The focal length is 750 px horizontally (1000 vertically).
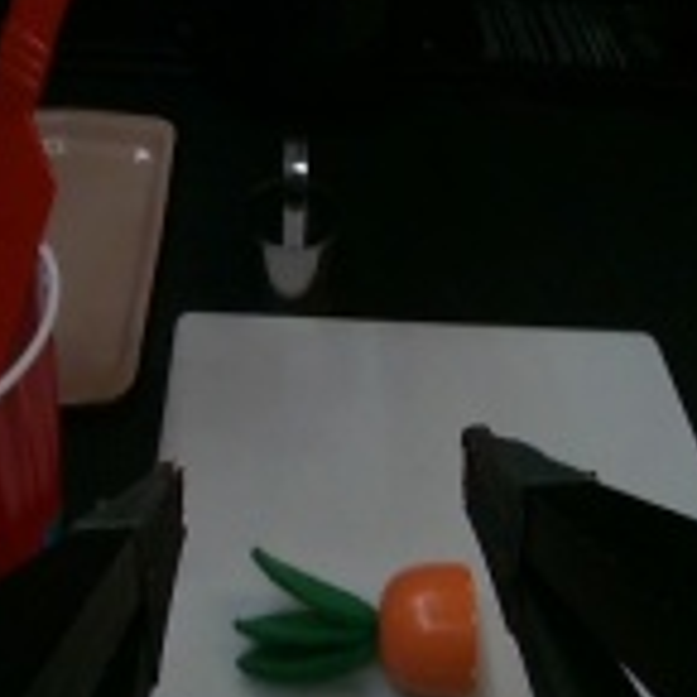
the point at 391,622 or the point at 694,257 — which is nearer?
the point at 391,622

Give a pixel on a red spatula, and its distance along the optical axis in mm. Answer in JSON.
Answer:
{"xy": [21, 79], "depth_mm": 263}

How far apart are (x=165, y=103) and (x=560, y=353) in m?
0.325

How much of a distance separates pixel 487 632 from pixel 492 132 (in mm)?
338

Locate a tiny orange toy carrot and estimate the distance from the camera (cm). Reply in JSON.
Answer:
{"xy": [435, 627], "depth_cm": 28.2}

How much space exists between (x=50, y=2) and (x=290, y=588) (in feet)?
0.613

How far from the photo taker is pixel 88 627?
91 mm

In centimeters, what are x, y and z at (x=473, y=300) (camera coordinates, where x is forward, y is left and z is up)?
(45.6, -7.4, 2.2)

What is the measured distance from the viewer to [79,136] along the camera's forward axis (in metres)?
0.524

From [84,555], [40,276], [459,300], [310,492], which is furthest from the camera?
[459,300]

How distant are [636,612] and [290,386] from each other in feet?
1.032

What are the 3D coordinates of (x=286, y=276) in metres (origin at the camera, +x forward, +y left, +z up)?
(0.434, 0.037, 0.031)

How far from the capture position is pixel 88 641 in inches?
3.58

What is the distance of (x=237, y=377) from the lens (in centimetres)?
39.9

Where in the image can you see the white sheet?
[608,463]

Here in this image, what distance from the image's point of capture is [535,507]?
115mm

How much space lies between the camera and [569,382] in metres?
0.420

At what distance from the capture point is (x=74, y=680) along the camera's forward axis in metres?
0.086

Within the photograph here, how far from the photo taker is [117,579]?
0.338ft

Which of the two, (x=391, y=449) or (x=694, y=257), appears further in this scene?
(x=694, y=257)
